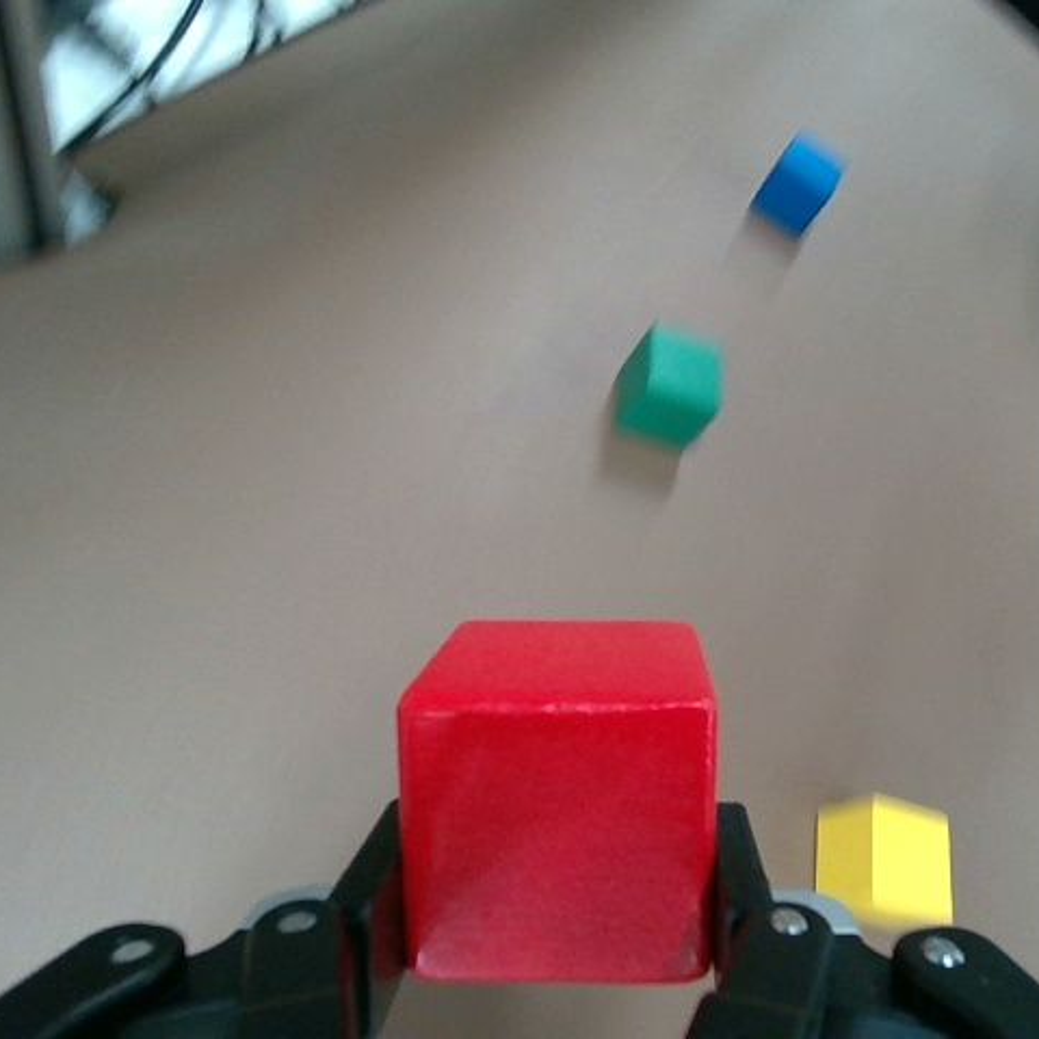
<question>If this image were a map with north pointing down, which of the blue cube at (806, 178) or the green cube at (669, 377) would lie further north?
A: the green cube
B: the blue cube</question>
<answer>A</answer>
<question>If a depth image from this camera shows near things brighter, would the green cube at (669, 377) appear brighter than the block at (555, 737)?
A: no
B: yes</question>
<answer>A</answer>
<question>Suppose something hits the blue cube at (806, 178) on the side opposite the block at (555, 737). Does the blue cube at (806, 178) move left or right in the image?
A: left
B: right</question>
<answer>A</answer>
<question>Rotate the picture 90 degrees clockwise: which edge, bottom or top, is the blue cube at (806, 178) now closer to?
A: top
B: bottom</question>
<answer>B</answer>
